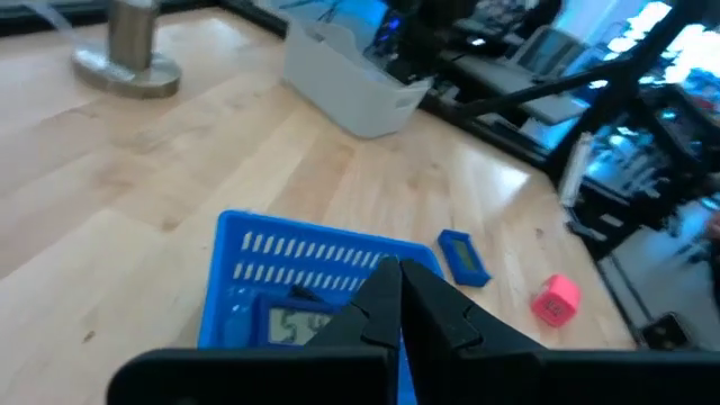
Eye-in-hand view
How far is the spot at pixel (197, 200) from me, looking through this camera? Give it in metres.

0.30 m

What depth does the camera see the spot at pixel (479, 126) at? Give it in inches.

30 in

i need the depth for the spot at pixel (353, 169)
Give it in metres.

0.44 m

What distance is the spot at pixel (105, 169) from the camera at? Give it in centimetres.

28 cm

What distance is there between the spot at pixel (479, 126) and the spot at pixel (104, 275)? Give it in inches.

28 in

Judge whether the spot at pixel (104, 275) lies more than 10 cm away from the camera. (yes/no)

yes

